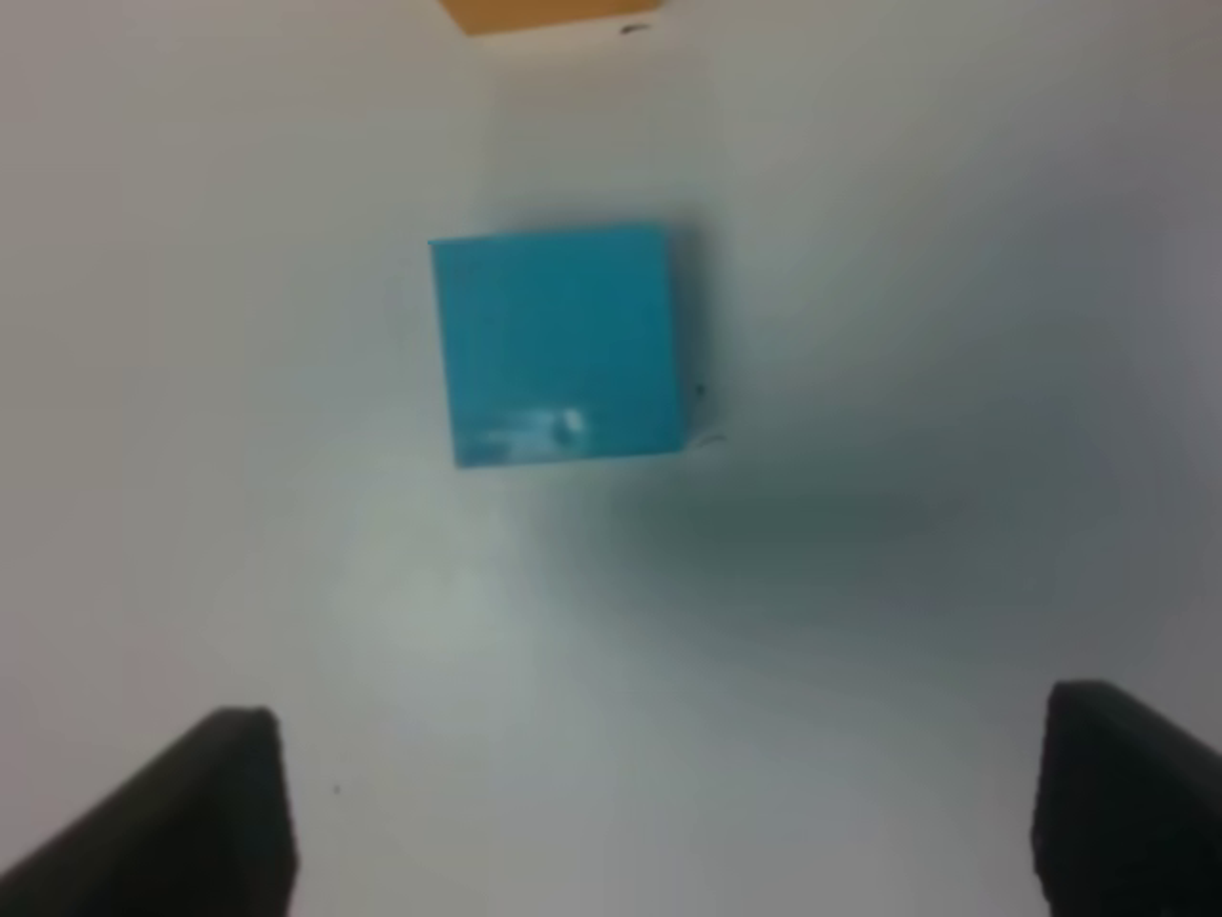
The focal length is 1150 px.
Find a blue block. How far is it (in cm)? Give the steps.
Position in the image: (558, 323)
Edge pixels: (446, 357), (672, 334)
Apparent span = √((672 − 446)² + (357 − 334)²) = 227 px
Physical span ≈ 3.8 cm
Distance = focal length × physical span ÷ apparent span = 1150 × 3.8 ÷ 227 = 19.3 cm
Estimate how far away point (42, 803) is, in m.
0.244
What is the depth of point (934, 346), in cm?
22.4
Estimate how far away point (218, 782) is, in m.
0.101
